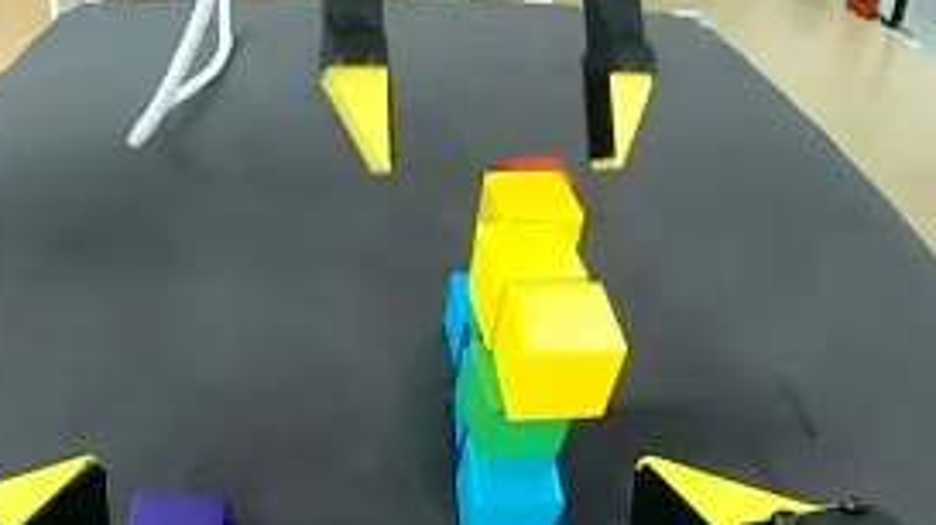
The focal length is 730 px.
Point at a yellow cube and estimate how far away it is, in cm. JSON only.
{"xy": [560, 341], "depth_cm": 19.4}
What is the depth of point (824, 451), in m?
0.263
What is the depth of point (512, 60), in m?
0.589
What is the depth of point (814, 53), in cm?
298.1
